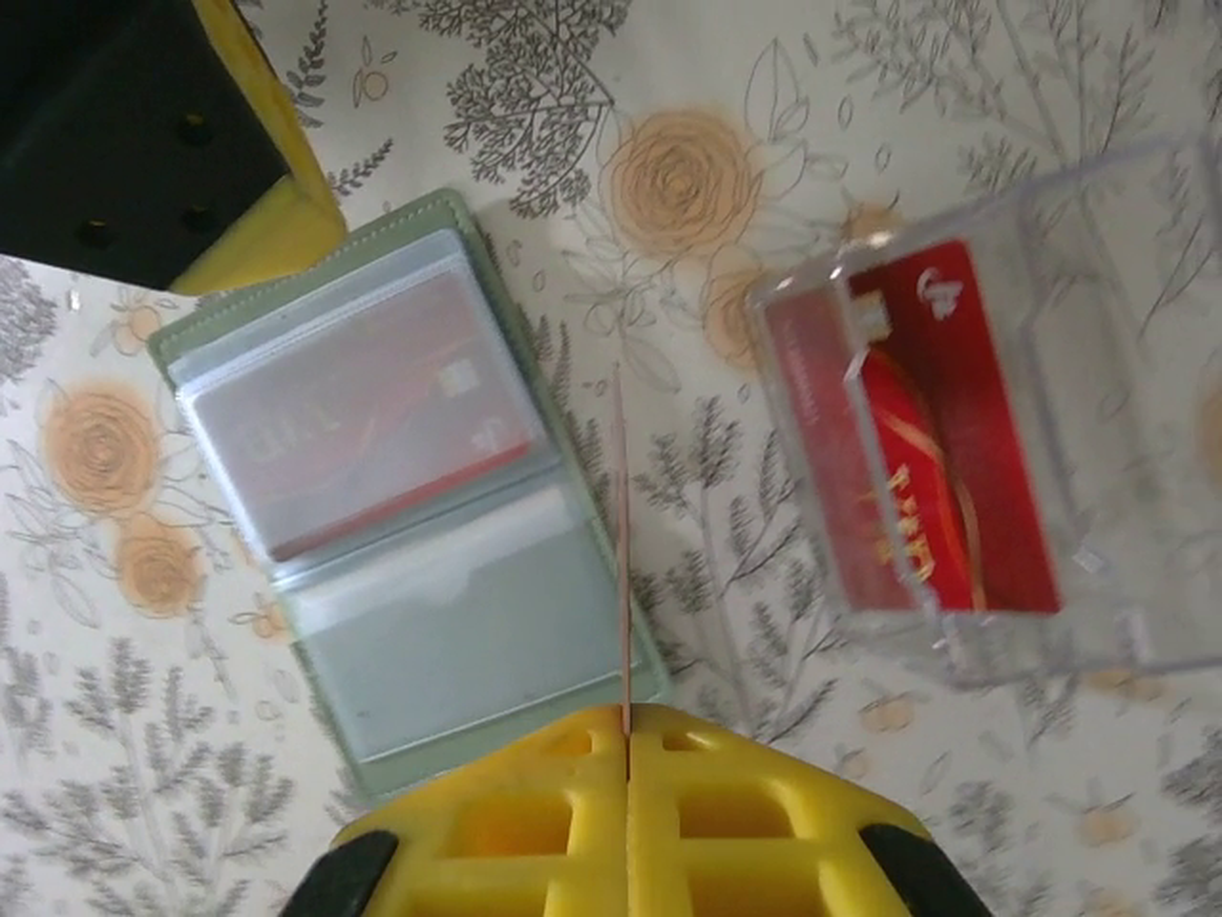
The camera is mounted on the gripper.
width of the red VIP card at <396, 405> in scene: 5.4 cm
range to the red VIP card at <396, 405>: 20.7 cm
